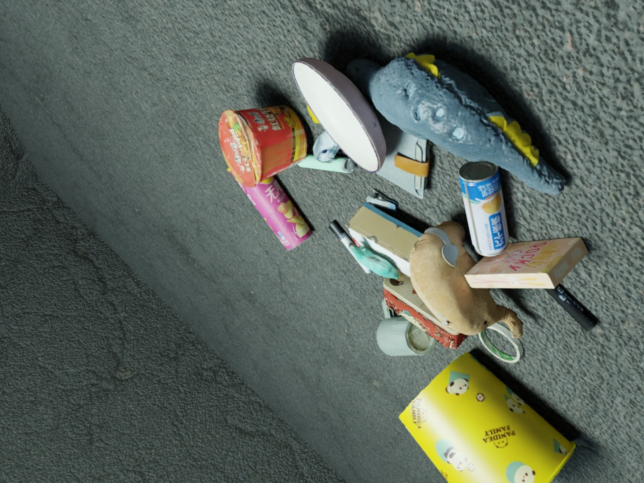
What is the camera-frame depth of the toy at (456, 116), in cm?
77.3
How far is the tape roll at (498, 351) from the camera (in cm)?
108.1
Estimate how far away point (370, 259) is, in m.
1.040
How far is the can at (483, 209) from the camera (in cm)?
85.0
